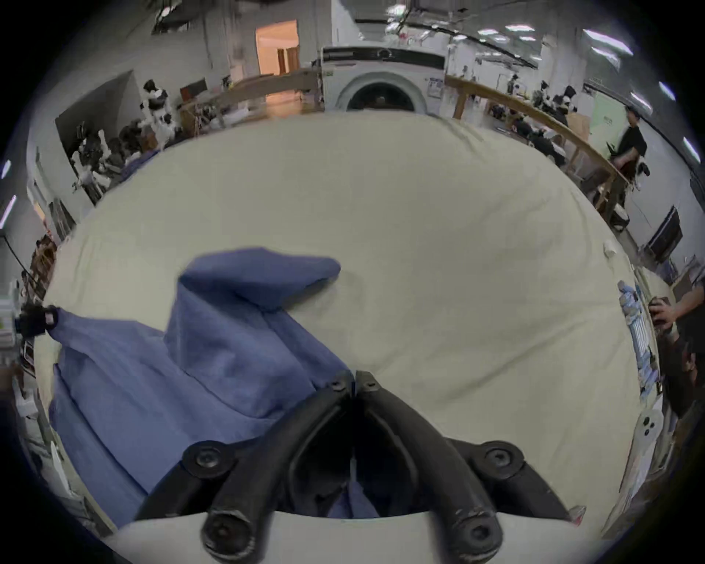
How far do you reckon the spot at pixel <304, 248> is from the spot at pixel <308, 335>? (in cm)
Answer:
8.1 centimetres.
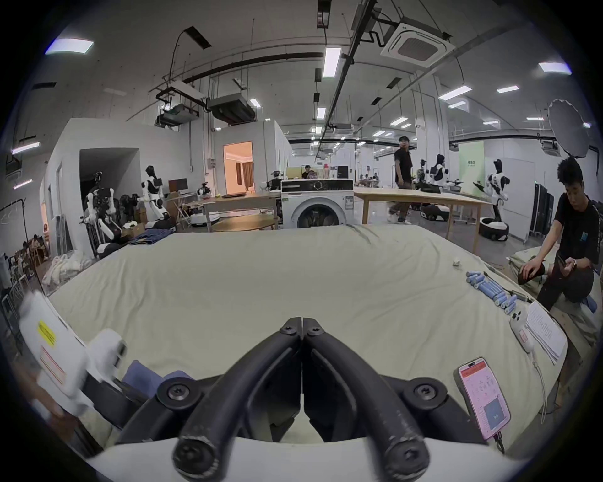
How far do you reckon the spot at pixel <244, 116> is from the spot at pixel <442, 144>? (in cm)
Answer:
682.2 centimetres.
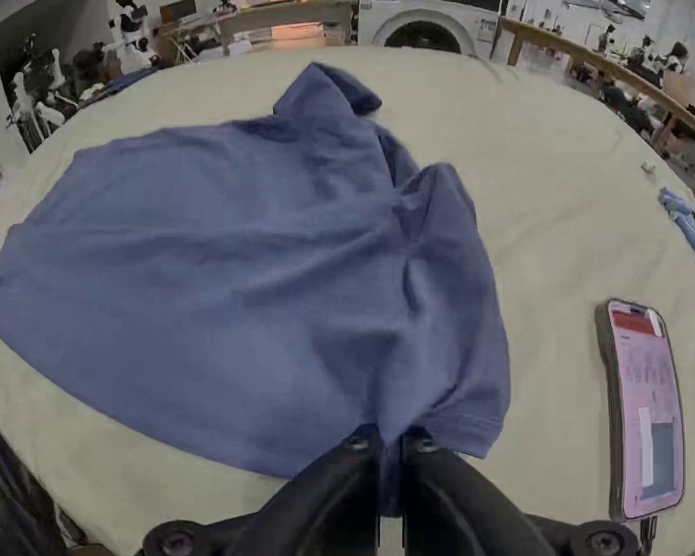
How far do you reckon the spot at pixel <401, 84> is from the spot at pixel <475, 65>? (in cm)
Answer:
37.5 centimetres.
